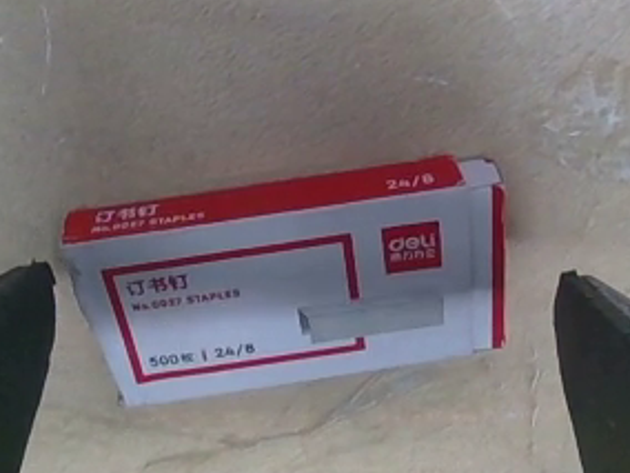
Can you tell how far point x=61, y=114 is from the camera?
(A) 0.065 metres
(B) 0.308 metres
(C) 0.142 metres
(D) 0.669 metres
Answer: (C)
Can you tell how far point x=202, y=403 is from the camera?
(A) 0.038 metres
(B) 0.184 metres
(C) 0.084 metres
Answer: (B)
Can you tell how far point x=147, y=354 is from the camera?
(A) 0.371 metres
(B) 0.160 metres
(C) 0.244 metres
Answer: (B)
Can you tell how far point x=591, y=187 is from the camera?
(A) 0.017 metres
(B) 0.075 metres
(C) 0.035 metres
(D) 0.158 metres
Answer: (D)
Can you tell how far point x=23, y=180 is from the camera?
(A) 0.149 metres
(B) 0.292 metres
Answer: (A)
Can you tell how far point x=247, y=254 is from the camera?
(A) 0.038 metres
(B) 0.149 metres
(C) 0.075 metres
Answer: (B)
